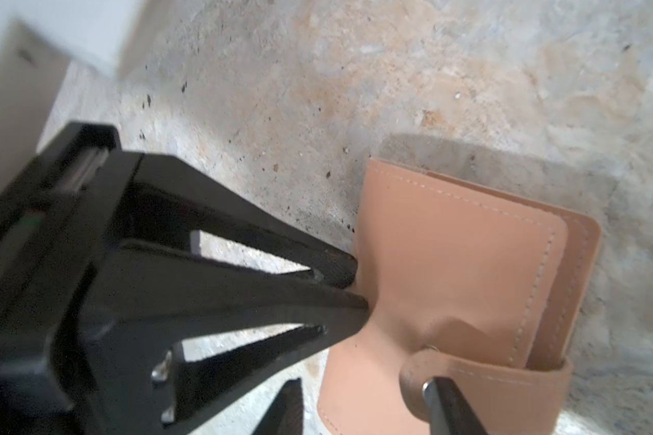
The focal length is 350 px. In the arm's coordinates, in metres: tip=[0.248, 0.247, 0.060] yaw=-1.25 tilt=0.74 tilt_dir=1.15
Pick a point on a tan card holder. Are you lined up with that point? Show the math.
Tan card holder: pixel (477, 260)
Where the gripper would land if lowered straight down: (416, 356)
Error right in the image ≈ 0.021 m
Error up in the image ≈ 0.033 m
Image right, in the arm's axes = (cos(yaw), sin(yaw)) = (cos(-1.25), sin(-1.25)) = (0.315, -0.949)
Image up, in the arm's axes = (-sin(yaw), cos(yaw)) = (0.949, 0.315)
Move = error right · image right + error up · image up = 0.021 · (0.315, -0.949) + 0.033 · (0.949, 0.315) = (0.038, -0.010) m
New position = tip + move = (0.248, 0.247) + (0.038, -0.010) = (0.286, 0.237) m
Length of the move = √(0.038² + (-0.010)²) = 0.039 m
Lined up (within 0.02 m)? 0.039 ≥ 0.02, so no
